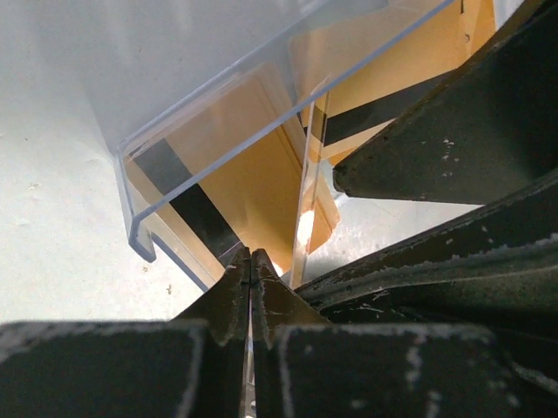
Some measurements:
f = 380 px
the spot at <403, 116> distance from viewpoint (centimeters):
14
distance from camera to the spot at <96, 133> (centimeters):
13
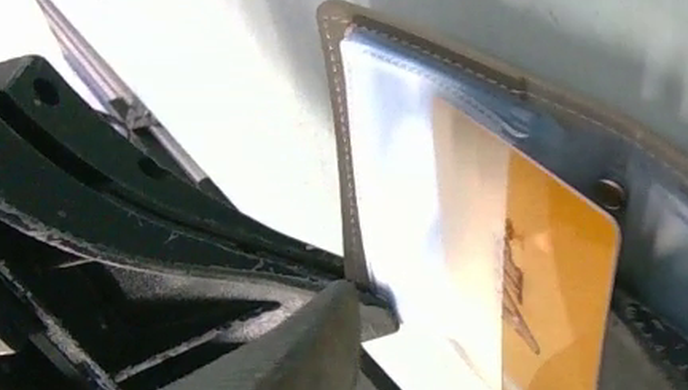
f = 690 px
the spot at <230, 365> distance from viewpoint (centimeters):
10
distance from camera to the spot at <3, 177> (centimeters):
17
